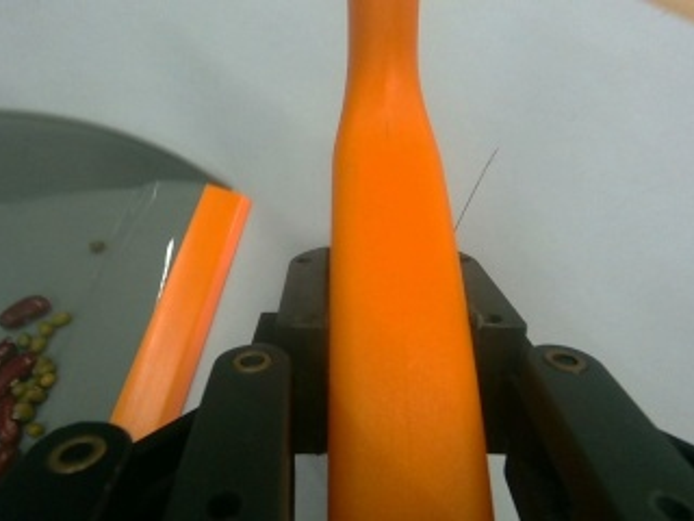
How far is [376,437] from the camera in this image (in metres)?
0.067

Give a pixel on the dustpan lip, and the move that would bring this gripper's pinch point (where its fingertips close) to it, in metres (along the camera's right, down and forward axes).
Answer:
[183,305], offset (-0.058, 0.008, 0.034)

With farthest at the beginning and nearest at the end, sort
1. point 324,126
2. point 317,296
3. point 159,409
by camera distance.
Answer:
point 324,126 → point 159,409 → point 317,296

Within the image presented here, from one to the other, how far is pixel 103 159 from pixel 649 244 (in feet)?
0.667

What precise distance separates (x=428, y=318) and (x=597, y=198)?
0.429ft

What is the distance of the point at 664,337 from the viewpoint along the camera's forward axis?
15.0cm

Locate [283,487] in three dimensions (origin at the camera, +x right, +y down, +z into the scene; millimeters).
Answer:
(-7, 24, 49)

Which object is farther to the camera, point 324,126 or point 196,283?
point 324,126

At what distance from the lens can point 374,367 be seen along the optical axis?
0.072 m

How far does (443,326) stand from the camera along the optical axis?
7.6 cm

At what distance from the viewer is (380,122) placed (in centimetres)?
9.7

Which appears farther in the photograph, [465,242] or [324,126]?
[324,126]

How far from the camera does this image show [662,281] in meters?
0.160

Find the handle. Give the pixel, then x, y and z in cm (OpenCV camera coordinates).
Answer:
[395,315], at (0.8, 0.9, 7.7)

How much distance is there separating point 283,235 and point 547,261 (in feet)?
0.300

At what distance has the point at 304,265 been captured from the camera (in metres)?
0.100

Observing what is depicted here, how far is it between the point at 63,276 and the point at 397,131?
127mm

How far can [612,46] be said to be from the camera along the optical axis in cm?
21.5

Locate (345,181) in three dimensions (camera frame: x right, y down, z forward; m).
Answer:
(0.000, -0.015, 0.092)
